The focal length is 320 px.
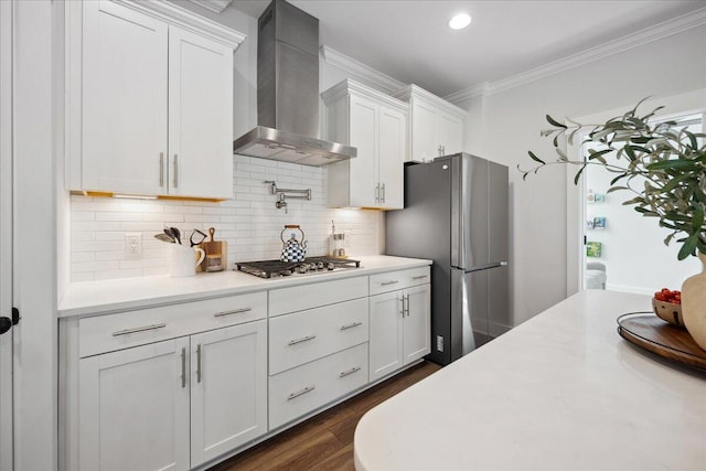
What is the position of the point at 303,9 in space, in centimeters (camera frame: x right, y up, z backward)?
(-36, 166, -234)

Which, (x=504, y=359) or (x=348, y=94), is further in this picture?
(x=348, y=94)

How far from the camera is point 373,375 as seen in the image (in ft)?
7.61

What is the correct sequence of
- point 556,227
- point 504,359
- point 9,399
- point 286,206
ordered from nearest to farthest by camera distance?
1. point 504,359
2. point 9,399
3. point 286,206
4. point 556,227

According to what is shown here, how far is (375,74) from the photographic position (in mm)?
3279

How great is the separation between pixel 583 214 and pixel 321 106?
2621mm

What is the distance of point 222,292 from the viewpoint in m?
1.57

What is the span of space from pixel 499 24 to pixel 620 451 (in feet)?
9.72

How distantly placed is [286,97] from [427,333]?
2227 millimetres

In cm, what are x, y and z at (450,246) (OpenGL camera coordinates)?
(82, -9, -268)

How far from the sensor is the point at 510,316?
3.44 meters

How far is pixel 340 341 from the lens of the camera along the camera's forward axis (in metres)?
2.10

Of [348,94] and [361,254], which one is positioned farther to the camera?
[361,254]

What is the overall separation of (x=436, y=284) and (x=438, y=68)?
2157mm

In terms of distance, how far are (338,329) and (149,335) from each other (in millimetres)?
1069

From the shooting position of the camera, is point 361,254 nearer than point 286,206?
No

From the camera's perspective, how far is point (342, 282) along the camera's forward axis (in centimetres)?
211

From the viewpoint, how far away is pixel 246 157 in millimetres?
2383

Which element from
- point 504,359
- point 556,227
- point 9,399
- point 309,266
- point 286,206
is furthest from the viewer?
point 556,227

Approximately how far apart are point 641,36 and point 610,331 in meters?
3.00

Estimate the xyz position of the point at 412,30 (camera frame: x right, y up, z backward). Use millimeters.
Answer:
(479, 1667, -2588)

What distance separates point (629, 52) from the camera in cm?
273

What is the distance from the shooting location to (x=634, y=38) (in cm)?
265
